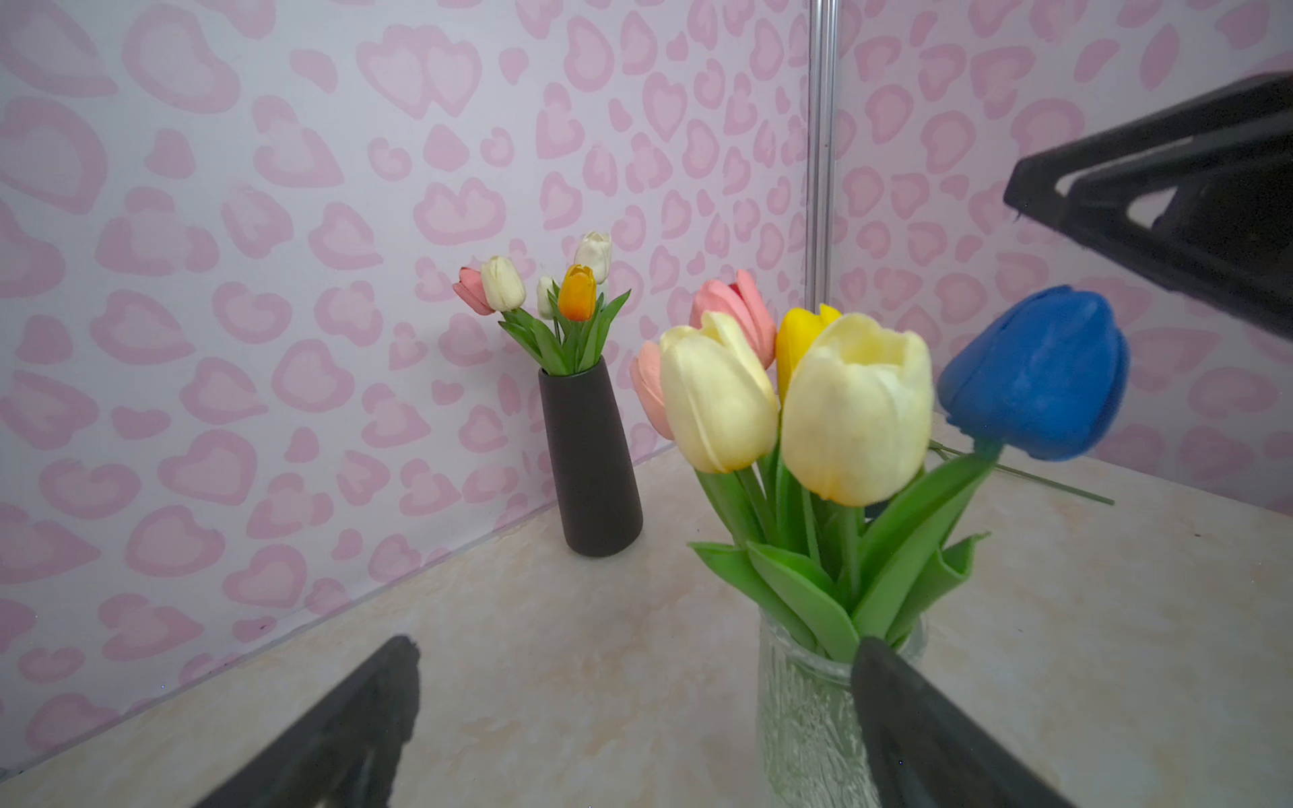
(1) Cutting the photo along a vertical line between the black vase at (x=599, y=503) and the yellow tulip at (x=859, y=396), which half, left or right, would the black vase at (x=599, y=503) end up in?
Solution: left
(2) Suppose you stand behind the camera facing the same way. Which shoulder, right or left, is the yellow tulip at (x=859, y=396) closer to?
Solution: right
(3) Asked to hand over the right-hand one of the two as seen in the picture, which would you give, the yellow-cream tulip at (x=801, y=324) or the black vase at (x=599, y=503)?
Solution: the yellow-cream tulip
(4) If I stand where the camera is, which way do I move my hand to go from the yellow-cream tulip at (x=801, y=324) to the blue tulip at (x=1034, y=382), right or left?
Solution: right
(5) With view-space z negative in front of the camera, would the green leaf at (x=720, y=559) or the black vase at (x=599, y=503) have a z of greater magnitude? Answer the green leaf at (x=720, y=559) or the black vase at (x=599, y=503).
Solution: the black vase
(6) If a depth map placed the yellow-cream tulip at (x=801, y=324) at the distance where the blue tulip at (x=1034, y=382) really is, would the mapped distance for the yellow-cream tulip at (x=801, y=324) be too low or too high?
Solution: too low
